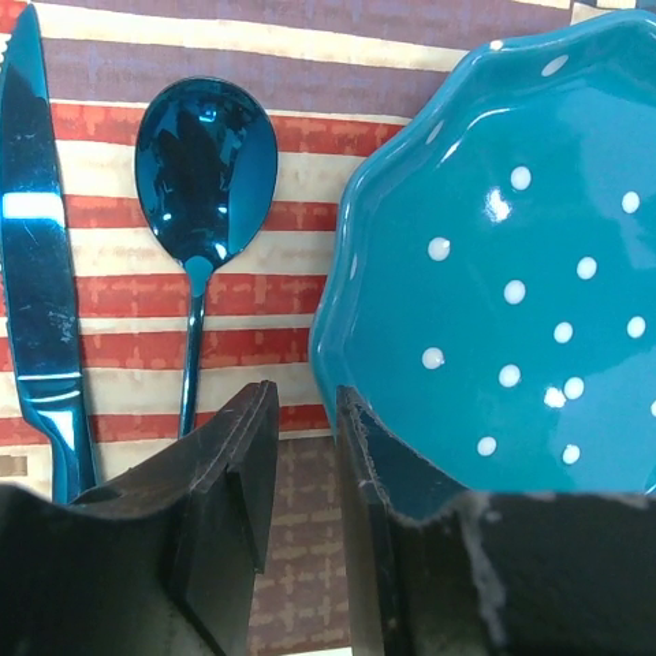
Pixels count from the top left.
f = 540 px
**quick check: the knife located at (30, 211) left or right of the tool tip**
Left, that's it.

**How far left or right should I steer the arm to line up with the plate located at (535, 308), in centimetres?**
8.1 centimetres right, roughly.

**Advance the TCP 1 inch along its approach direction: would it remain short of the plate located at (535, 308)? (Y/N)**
Y

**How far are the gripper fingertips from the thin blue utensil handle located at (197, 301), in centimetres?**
Roughly 4.7 centimetres.

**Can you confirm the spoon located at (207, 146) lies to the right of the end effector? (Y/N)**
N

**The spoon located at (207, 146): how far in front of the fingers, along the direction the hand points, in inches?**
Still 1.7 inches.

